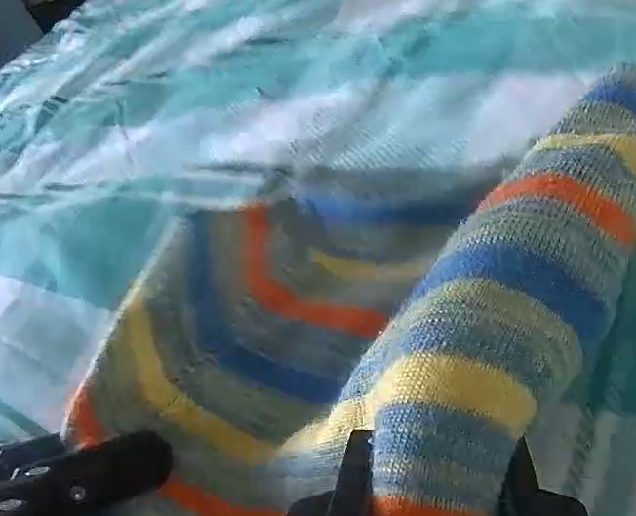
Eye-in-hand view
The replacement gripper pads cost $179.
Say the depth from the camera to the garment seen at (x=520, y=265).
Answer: roughly 116 millimetres
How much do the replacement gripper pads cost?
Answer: $179
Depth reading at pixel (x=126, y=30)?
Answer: roughly 750 millimetres
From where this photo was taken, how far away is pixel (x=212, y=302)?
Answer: roughly 221 millimetres
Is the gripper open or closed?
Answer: Open, with its fingers apart
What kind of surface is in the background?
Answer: A teal and white patterned cloth
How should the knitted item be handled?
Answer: Gently, without snagging the knit
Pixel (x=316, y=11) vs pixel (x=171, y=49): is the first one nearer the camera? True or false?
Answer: true
